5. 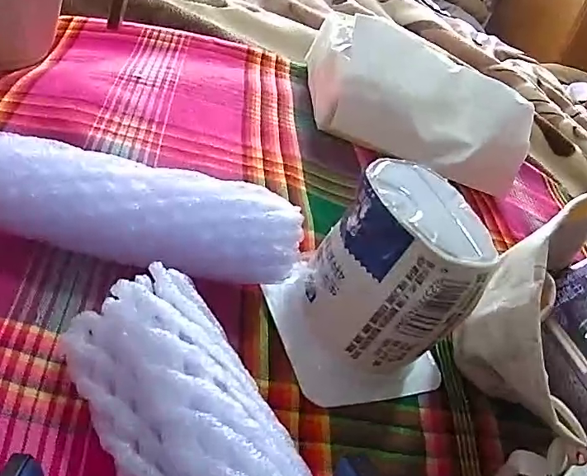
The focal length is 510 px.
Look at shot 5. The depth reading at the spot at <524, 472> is 0.130 meters.
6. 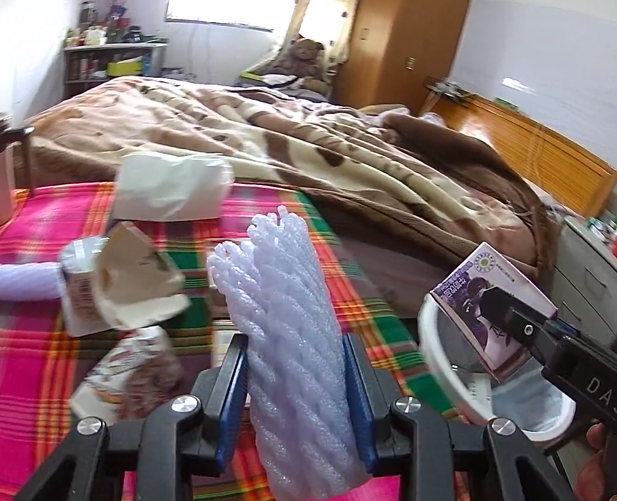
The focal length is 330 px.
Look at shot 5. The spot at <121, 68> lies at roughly 0.267 meters from the camera.
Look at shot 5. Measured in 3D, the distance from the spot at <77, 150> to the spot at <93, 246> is 0.031 meters.
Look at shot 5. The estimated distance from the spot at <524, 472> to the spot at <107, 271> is 0.145 meters.
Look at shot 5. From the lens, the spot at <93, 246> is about 0.147 meters away.
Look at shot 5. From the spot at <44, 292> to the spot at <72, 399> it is 0.038 meters.
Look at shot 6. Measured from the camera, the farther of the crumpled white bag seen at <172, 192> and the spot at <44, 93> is the spot at <44, 93>.
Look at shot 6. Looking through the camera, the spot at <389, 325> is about 0.316 meters away.
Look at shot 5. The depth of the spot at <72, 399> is 0.119 meters.
